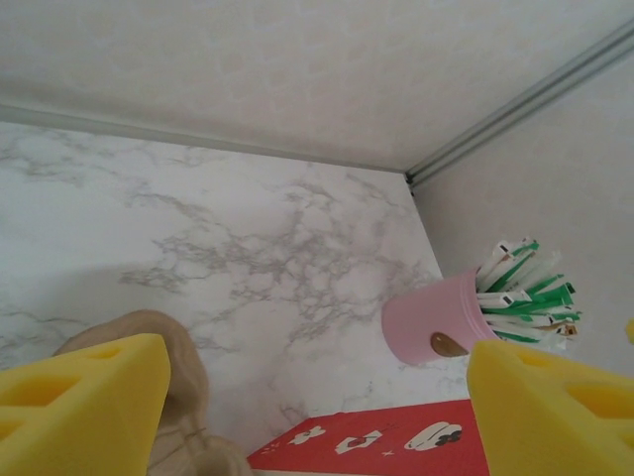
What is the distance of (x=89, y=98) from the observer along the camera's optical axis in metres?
0.409

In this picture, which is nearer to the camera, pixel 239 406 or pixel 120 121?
pixel 239 406

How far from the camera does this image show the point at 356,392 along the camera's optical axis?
49.6cm

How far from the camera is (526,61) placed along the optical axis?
0.568 meters

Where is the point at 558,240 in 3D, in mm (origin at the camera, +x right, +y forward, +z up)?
(409, 648, -7)

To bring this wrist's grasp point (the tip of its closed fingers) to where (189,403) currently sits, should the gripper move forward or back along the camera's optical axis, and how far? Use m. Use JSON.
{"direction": "forward", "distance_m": 0.217}

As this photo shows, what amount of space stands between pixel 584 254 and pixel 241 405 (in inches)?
22.69

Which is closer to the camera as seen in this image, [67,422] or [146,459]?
[67,422]

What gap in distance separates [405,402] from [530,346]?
0.190m

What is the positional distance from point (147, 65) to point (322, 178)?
0.309 metres

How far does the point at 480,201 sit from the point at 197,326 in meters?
0.583

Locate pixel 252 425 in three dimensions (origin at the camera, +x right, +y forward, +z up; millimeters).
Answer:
(-65, 397, -195)

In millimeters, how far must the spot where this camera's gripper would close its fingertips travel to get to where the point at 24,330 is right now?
328

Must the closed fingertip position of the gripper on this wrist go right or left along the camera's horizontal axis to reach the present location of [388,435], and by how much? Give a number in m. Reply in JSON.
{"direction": "right", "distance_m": 0.055}

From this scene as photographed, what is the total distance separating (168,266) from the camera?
41.1 centimetres

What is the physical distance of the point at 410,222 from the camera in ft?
2.408

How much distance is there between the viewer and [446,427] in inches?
10.76

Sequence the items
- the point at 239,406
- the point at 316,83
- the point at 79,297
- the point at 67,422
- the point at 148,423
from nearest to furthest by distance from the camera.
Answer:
the point at 67,422
the point at 148,423
the point at 79,297
the point at 239,406
the point at 316,83

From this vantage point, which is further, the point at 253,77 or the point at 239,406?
the point at 253,77

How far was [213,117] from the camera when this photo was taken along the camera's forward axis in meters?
0.495

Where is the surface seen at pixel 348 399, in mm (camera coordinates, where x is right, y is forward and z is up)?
(41, 484, -203)

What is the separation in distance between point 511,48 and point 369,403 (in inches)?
20.22

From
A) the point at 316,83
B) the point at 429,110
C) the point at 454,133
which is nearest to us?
the point at 316,83

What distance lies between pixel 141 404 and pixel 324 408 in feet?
1.360

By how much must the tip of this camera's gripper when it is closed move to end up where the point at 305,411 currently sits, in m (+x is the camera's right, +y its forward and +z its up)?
(-0.012, 0.346, -0.170)

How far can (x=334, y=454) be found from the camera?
0.975 ft

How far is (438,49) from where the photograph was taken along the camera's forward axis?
483mm
